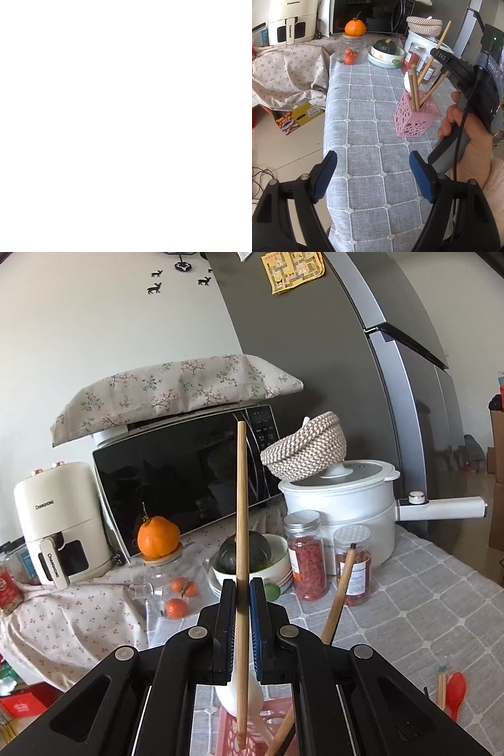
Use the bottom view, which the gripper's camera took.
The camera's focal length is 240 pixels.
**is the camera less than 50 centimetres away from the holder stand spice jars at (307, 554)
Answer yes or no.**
yes

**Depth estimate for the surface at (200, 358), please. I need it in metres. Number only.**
0.476

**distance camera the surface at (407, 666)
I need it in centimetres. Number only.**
19.3

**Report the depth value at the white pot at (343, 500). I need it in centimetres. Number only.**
35.3

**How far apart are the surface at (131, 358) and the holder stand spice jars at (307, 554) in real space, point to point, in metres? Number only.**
0.867

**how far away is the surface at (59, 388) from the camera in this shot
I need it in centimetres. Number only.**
55.4

